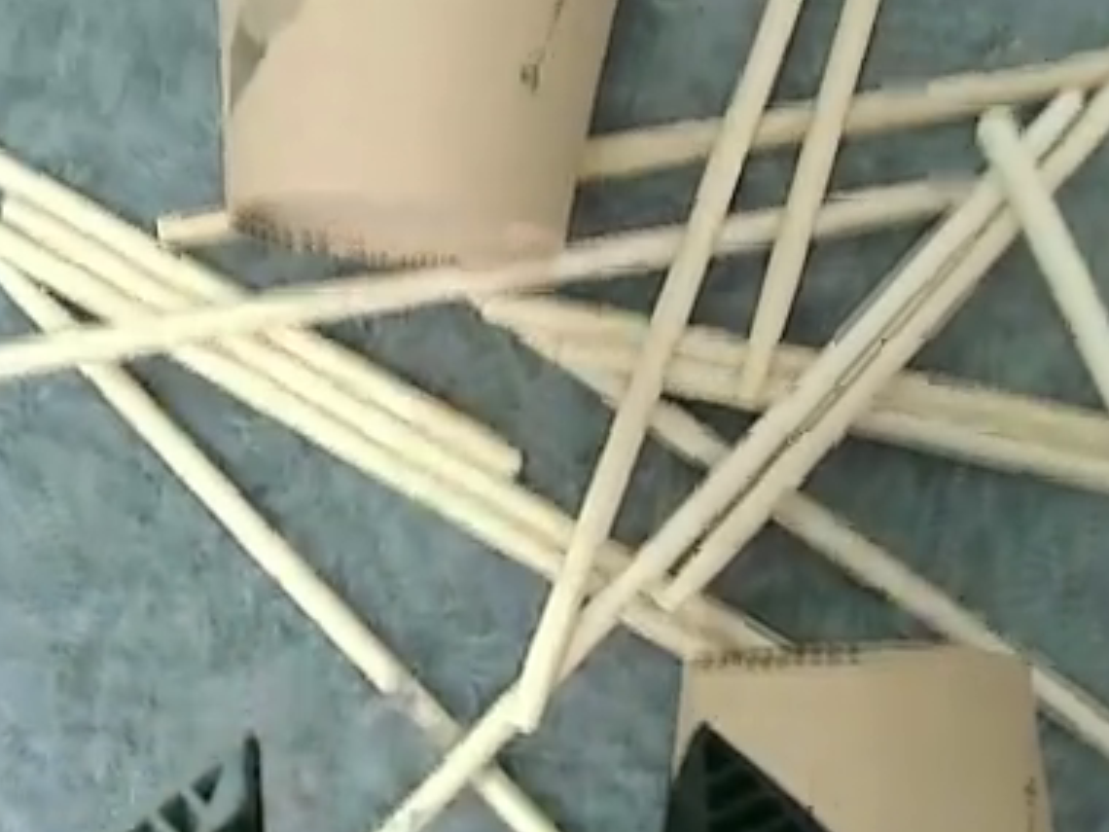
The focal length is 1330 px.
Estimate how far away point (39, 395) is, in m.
0.222
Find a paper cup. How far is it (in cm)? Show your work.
Pixel: (410, 62)
Opposite edges: (223, 90), (593, 90)
Apparent size = 593 − 223 = 370 px
True size ≈ 5.1 cm
Distance = focal length × true size / apparent size = 1330 × 5.1 / 370 = 18.3 cm
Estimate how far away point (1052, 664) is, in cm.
23.4
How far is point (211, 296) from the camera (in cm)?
21.9
